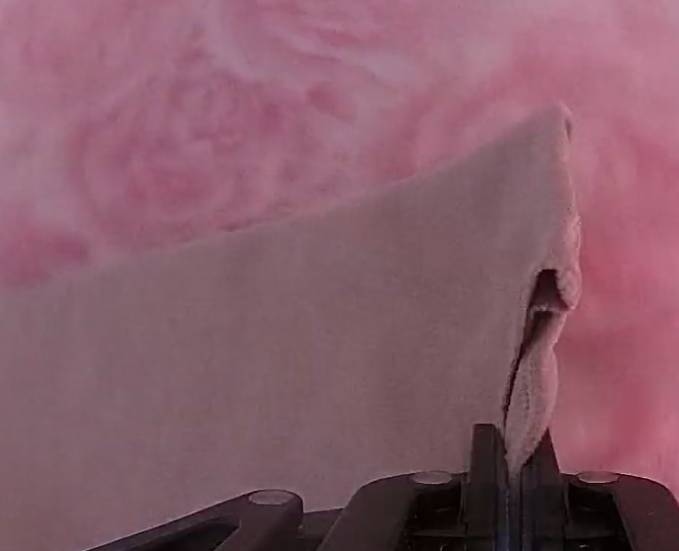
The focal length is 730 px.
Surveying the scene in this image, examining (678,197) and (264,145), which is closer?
(678,197)

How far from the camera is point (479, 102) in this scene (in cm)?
23.9

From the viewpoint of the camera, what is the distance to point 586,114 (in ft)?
0.729

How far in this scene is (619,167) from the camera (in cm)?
20.9

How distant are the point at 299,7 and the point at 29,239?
5.81 inches

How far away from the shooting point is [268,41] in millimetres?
288

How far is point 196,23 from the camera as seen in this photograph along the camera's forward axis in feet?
1.019

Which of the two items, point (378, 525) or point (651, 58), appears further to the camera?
point (651, 58)

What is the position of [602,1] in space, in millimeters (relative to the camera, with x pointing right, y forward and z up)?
(95, 245, 103)

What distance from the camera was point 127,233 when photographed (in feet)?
0.860

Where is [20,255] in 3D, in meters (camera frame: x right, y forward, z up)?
(-0.131, 0.277, 0.007)

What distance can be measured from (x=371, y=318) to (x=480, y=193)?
4.4 cm

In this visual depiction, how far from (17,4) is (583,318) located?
1.193 ft

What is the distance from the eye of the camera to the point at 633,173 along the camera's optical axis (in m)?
0.207

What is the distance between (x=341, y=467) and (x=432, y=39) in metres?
0.167

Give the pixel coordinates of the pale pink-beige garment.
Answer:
[195,336]

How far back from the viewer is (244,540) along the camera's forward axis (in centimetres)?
7.9

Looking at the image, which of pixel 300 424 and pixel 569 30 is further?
pixel 569 30
